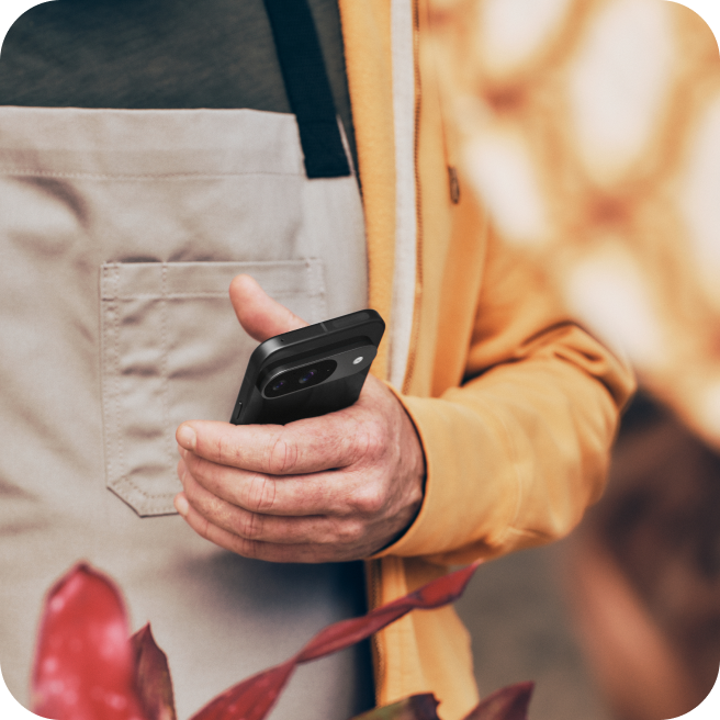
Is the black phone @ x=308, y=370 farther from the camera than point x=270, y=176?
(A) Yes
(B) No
(B) No

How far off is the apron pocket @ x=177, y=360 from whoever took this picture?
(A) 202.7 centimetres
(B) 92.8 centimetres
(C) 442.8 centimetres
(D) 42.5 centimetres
(D) 42.5 centimetres

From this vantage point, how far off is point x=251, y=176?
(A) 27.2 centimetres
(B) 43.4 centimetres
(B) 43.4 centimetres

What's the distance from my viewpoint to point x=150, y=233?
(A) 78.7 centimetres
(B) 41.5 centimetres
(B) 41.5 centimetres

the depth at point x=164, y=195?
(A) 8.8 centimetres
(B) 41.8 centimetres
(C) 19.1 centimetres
(B) 41.8 centimetres

